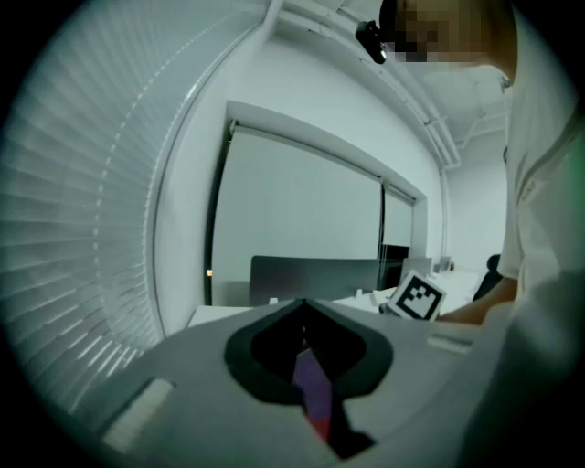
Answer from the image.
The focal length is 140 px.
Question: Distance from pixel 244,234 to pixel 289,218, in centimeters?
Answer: It comes to 28.9 centimeters.

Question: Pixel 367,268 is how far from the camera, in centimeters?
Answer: The depth is 85.3 centimeters.

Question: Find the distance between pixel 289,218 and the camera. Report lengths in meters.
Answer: Around 0.858 meters.

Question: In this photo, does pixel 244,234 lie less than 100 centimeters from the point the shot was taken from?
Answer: Yep.

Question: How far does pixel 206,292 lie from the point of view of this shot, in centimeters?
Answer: Close to 70.0 centimeters.

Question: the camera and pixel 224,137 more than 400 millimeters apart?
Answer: Yep.

